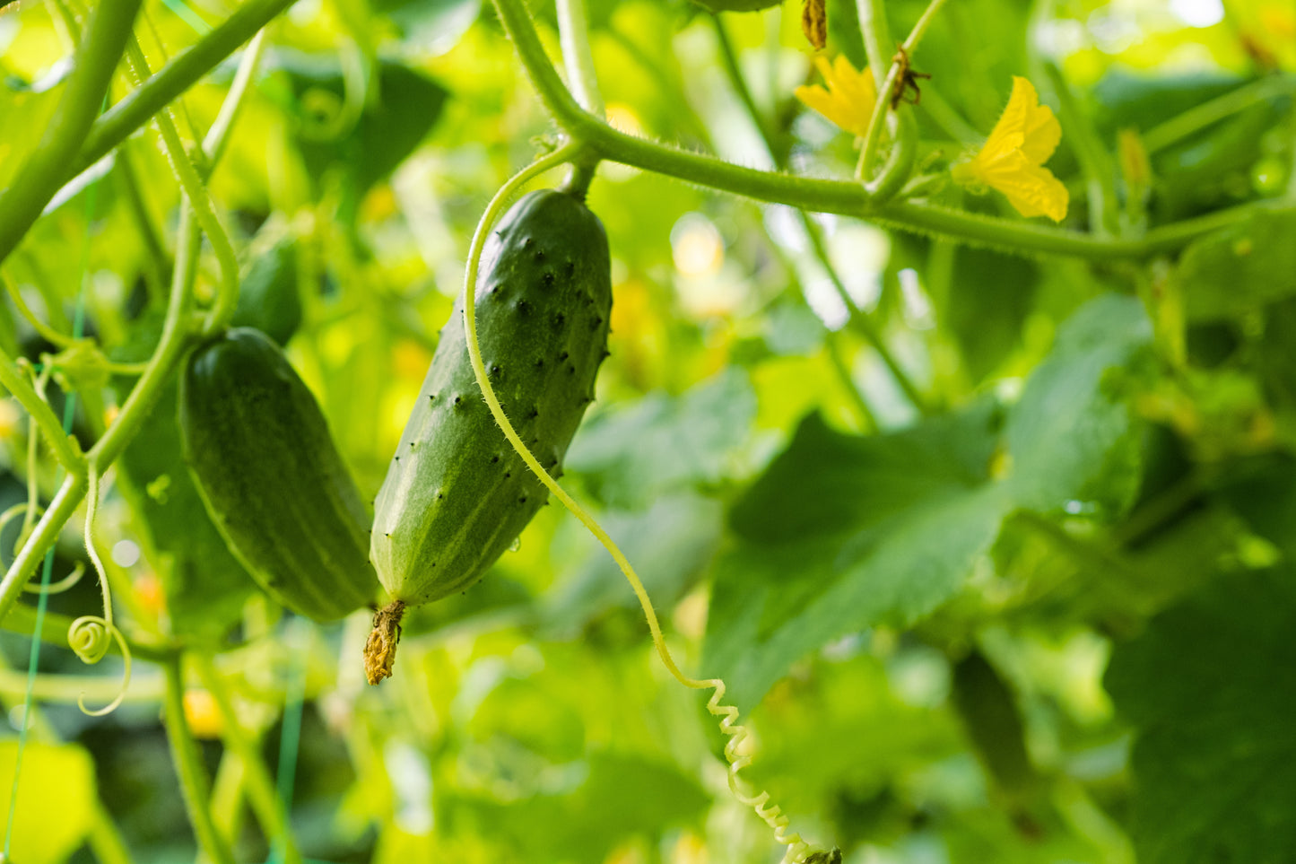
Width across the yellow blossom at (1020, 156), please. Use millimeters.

29 mm

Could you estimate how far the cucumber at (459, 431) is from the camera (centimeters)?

29.6 cm

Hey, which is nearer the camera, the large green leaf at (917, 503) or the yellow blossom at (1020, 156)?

the yellow blossom

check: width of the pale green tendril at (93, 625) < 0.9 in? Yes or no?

yes

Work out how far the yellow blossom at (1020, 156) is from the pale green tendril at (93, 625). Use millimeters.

219 mm

